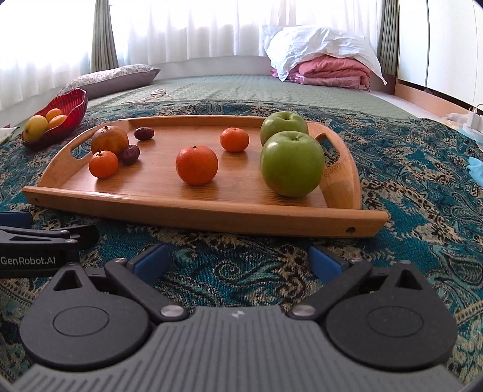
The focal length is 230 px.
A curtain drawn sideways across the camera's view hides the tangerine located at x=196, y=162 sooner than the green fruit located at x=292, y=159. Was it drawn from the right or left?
left
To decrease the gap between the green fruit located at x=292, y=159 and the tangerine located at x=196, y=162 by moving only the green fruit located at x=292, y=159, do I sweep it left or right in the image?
left
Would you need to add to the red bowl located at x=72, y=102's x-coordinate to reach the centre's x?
yes
